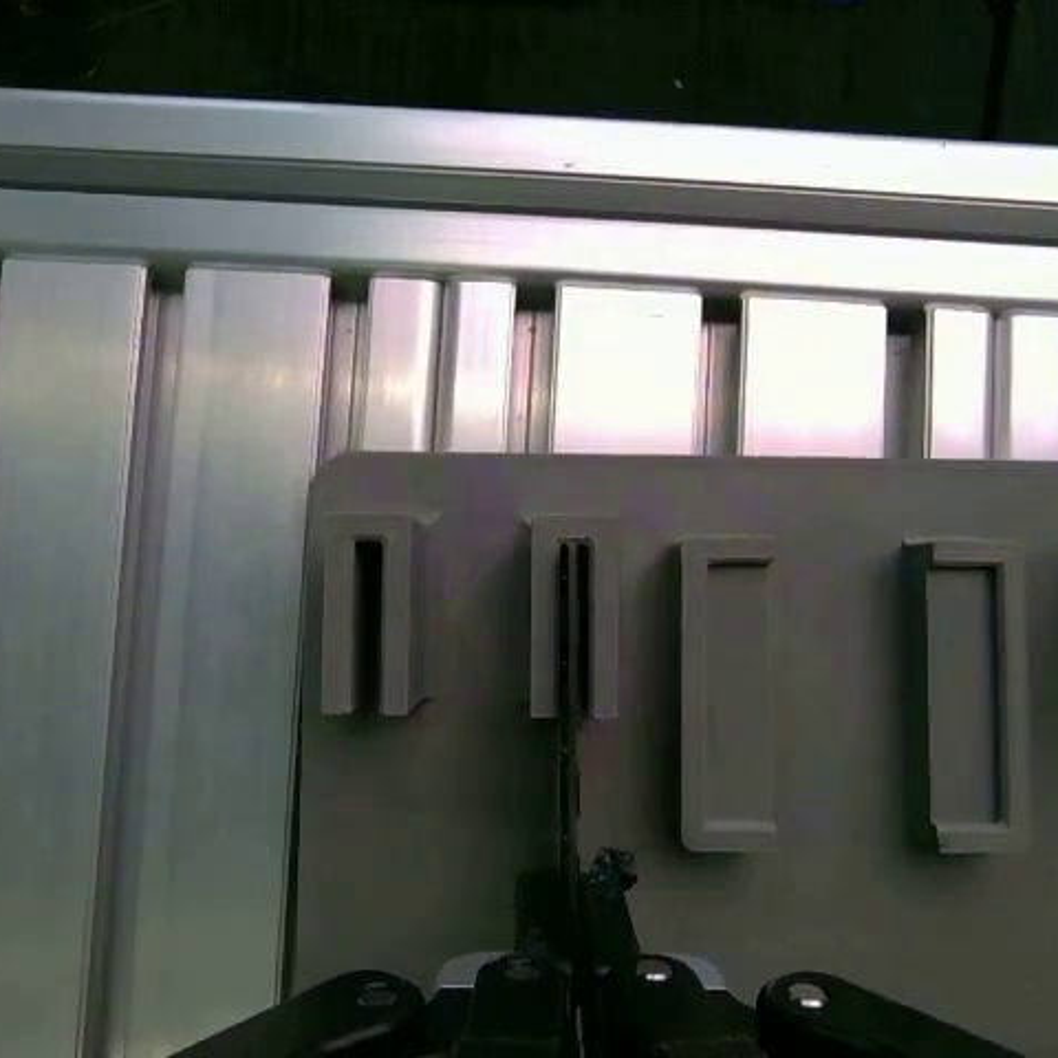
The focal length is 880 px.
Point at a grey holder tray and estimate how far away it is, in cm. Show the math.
Location: (898, 750)
Endpoints: (754, 991), (762, 462)
Size in pixels = √((762 − 754)² + (991 − 462)²) = 529 px
Real size ≈ 10.5 cm
Depth = focal length × real size ÷ size in pixels = 880 × 10.5 ÷ 529 = 17.5 cm
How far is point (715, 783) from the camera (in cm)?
16.3
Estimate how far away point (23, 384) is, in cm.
18.2
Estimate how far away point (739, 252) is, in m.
0.185
